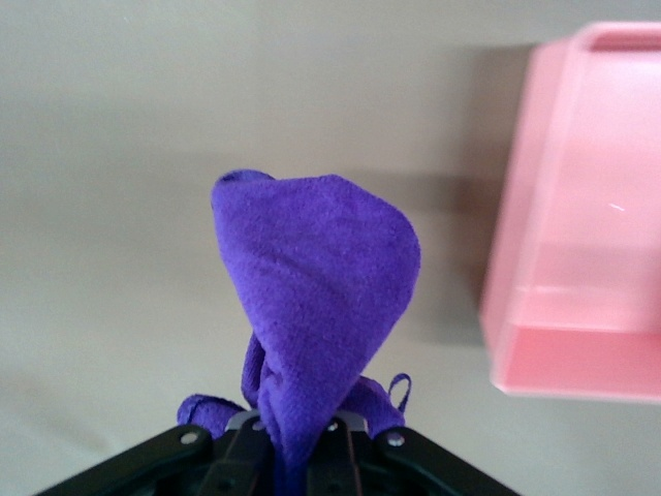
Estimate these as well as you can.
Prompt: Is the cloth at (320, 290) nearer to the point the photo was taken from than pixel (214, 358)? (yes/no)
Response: yes

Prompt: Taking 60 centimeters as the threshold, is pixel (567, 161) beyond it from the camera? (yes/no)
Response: no

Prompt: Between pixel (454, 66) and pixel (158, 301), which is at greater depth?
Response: pixel (158, 301)

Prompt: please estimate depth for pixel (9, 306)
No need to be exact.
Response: about 52 centimeters

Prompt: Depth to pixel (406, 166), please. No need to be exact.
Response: about 40 centimeters

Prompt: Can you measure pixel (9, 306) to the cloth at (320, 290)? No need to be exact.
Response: about 58 centimeters

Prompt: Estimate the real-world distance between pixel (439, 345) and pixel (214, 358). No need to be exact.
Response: about 30 centimeters

